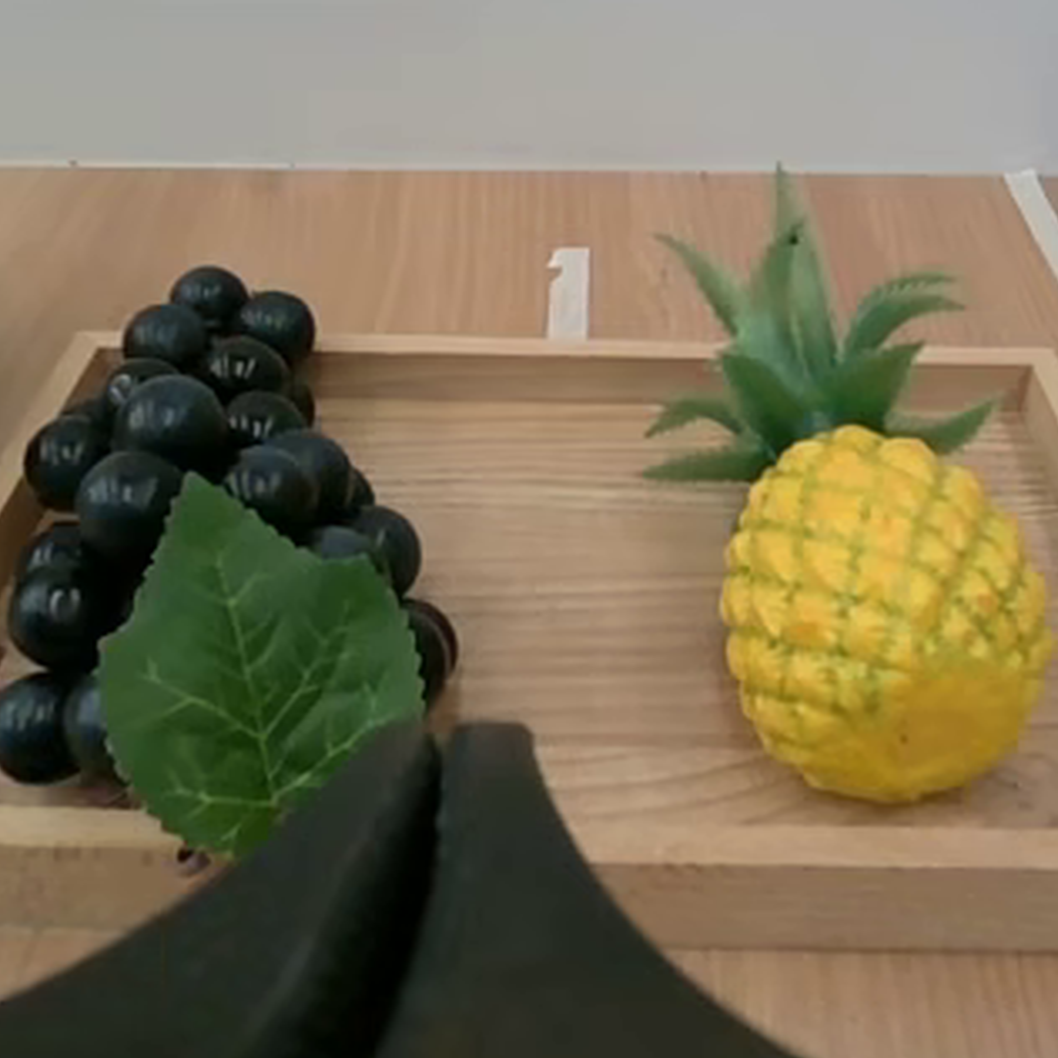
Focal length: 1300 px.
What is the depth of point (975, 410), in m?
0.28
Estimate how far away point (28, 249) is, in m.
0.43
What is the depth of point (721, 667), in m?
0.27
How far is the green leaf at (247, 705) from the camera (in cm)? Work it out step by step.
True span ≈ 5.1 cm
Endpoints: (177, 838), (326, 557)
Span in pixels = √((326 - 177)² + (838 - 557)²) = 318 px
Depth = focal length × true span / span in pixels = 1300 × 5.1 / 318 = 20.8 cm
